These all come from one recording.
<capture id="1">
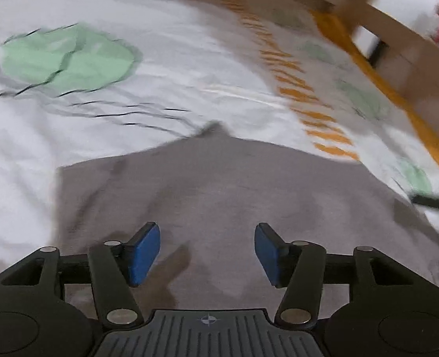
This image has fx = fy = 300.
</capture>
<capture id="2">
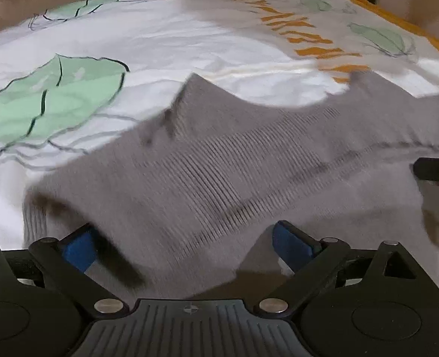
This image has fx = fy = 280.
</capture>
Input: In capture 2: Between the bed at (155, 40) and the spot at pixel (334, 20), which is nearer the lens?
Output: the bed at (155, 40)
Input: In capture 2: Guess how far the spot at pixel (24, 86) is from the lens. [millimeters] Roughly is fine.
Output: 328 mm
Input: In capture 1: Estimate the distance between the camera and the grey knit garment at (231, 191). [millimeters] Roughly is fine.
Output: 263 mm
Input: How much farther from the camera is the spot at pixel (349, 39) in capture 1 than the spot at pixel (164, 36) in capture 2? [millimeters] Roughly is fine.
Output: 592 mm
